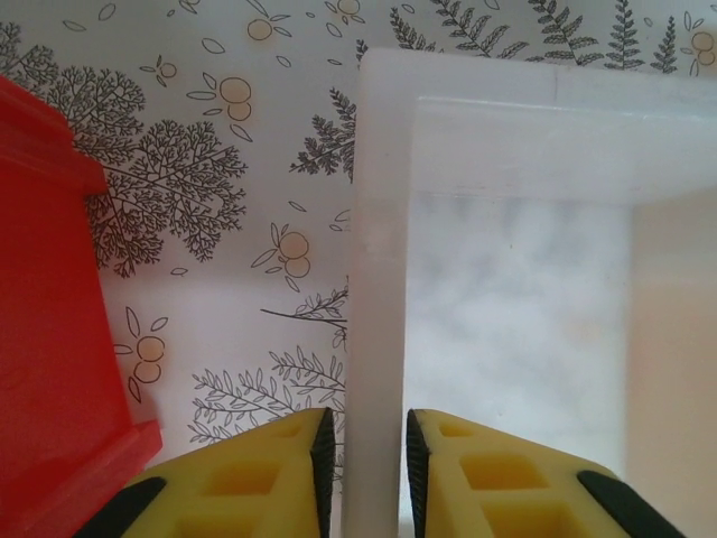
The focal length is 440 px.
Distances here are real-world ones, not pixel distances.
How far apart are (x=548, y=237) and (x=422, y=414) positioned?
10.3cm

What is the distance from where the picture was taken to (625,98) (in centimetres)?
8.9

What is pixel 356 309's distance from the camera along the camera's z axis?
0.266 feet

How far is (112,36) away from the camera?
0.504 feet

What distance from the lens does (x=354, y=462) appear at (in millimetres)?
81

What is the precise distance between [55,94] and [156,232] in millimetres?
60

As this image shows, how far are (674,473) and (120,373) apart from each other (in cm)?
18.9

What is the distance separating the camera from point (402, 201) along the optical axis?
8.2cm

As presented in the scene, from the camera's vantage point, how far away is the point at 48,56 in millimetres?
152

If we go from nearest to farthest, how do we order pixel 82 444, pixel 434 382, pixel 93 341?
1. pixel 82 444
2. pixel 93 341
3. pixel 434 382

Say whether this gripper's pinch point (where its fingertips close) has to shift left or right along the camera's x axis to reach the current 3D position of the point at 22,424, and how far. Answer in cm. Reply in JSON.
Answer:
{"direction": "left", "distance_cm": 7.6}

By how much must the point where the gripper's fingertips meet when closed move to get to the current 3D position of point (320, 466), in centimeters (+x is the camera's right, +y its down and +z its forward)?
(-0.9, 0.1, -1.7)

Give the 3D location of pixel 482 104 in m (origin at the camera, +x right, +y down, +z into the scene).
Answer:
(0.024, -0.033, 0.087)

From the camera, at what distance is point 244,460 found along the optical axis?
0.227 feet

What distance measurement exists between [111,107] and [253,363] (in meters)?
0.104

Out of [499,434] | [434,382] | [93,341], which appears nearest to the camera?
[499,434]

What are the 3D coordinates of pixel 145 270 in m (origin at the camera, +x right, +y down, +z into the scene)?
(-0.076, 0.000, 0.152)

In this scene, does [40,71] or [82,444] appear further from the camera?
[40,71]

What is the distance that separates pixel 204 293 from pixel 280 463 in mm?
99

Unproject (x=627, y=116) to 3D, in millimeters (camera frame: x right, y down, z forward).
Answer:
(56, -32, 90)

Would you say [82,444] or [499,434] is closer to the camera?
[499,434]

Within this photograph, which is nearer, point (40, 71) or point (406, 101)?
point (406, 101)

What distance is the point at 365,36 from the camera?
0.527ft

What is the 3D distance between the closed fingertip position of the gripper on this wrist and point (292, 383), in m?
0.067

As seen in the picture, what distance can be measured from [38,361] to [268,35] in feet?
0.420

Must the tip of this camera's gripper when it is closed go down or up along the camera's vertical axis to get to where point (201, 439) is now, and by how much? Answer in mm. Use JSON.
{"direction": "down", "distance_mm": 25}

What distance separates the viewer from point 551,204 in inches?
6.35
